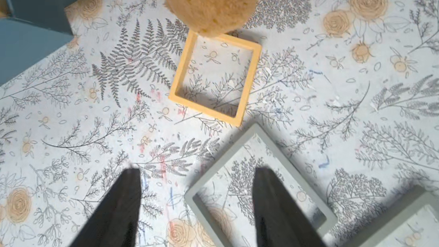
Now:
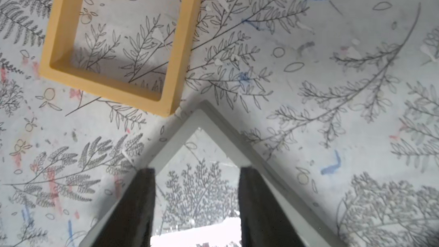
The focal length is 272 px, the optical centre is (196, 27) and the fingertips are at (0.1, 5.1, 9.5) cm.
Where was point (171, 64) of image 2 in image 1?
[241, 99]
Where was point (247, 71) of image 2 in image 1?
[280, 108]
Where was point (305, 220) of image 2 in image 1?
[309, 194]
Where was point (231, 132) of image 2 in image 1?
[270, 140]
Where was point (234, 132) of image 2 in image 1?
[272, 141]
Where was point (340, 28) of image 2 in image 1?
[329, 90]
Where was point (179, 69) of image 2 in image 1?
[245, 103]
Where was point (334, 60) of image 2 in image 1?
[326, 106]
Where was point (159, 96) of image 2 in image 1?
[234, 116]
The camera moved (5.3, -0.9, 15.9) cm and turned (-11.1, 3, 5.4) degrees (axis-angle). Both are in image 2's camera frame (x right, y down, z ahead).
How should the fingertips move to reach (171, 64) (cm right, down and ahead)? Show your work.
Match in image 1: (241, 99)
Lens distortion: small
Without the rotation = (241, 99) rotated by (11.1, -3, -5.4) degrees = (229, 41)
Parallax in x = 229 − 171 = 58 px
Pixels from centre = 229 − 196 = 33 px
Depth = (focal length × move right − pixels from centre × move ahead) / parallax = (272 × 5.3 − 33 × 15.9) / 58 = (1441.6 − 524.7) / 58 = 916.9 / 58 = 15.8 cm
Right of the camera ≈ -1.5 cm
Down from the camera ≈ 2.0 cm
From the fingertips = (right, down, depth) − fingertips = (-1.5, 2.0, 15.8) − (0.1, 5.1, 9.5) = (-1.6, -3.1, 6.3) cm
Is that point where the fingertips would close? no
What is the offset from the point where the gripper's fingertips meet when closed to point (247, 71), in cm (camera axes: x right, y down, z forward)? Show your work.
Match in image 1: (280, 108)
Lens distortion: small, but non-square pixels can throw off triangulation
Depth ≈ 16.2 cm
Right of the camera ≈ 3.0 cm
Down from the camera ≈ 2.4 cm
From the fingertips = (right, down, depth) − fingertips = (3.0, 2.4, 16.2) − (0.1, 5.1, 9.5) = (2.9, -2.7, 6.7) cm
Is that point where the fingertips would close? no
